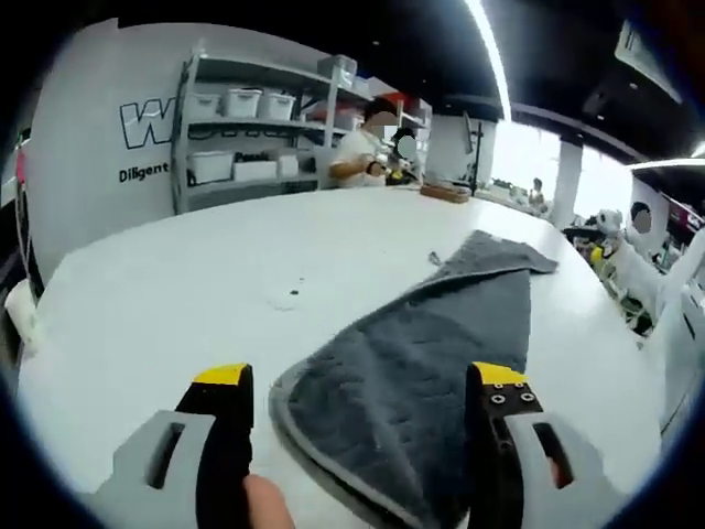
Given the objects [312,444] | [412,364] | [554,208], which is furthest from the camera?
[554,208]

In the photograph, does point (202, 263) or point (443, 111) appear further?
point (443, 111)

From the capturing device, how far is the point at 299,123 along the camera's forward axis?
6.212 ft

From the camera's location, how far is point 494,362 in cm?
18.3

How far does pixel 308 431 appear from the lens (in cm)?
12.1

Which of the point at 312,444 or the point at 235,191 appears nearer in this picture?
the point at 312,444

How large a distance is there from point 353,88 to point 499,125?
4423mm

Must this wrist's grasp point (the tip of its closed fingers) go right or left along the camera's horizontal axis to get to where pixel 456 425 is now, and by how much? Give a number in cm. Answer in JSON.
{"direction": "right", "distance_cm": 7.3}

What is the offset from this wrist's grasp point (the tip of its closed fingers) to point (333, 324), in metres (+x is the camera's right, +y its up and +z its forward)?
(-0.022, -0.012, 0.111)

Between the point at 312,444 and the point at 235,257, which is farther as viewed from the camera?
the point at 235,257

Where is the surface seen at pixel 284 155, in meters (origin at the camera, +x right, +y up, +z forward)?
(-0.776, 1.158, 2.233)

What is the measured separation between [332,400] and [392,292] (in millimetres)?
184

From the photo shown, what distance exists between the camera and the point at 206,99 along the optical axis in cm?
122.6

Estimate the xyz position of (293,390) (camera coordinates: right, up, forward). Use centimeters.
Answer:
(-4.6, -9.1, 14.7)

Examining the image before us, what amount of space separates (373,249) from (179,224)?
0.538 metres

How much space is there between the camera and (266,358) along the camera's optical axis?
18.2cm

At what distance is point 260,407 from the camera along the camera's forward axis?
5.40 inches

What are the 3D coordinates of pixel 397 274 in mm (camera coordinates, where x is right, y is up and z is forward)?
(60, -16, 348)

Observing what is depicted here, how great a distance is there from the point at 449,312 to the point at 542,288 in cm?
27.3

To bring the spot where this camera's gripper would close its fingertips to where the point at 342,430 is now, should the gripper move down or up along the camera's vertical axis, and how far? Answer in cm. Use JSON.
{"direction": "down", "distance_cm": 5.6}

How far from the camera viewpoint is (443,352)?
19.8 cm

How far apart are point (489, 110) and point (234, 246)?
6.291m

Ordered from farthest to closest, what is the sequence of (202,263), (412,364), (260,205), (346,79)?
(346,79) > (260,205) > (202,263) > (412,364)

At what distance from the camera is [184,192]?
133.7 cm

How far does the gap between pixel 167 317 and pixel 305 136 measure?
9.855ft

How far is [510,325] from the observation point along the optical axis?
0.772ft

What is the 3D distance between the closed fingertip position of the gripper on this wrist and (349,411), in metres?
0.048
